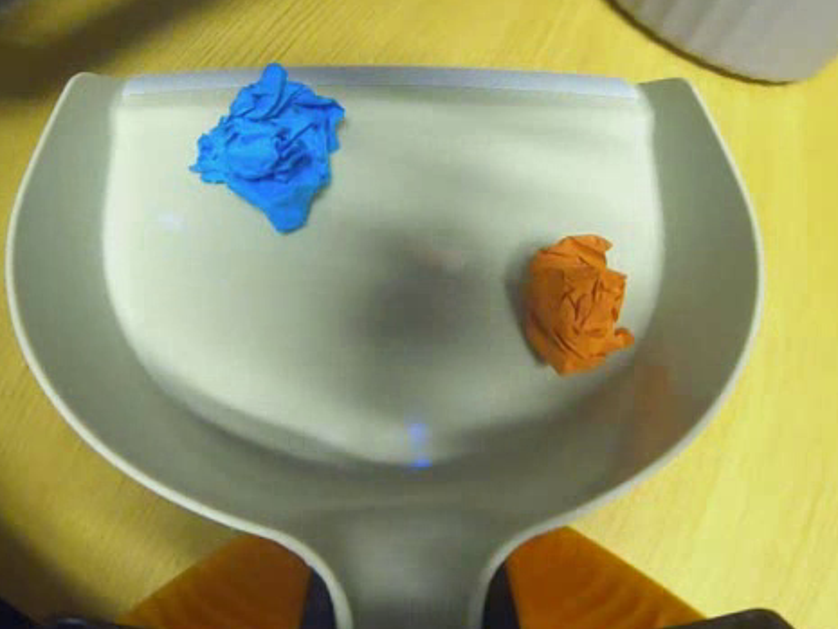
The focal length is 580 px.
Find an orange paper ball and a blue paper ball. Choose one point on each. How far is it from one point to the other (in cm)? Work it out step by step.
Orange paper ball: at (575, 301), depth ≈ 15.1 cm
Blue paper ball: at (269, 143), depth ≈ 16.0 cm
Difference across the image ≈ 9.9 cm
Depth difference = 16.0 - 15.1 = 0.9 cm
Straight-line distance = √(difference across the image² + depth difference²) = √(9.9² + 0.9²) = 9.9 cm
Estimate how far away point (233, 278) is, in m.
0.160
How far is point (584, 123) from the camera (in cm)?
17.1
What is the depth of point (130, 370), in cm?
14.1
